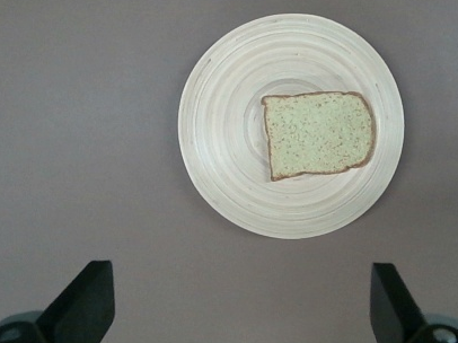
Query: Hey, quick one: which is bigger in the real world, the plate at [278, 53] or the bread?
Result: The plate.
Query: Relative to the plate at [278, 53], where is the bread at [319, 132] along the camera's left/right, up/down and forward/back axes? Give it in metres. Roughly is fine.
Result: 0.06 m to the right, 0.11 m down, 0.01 m back.
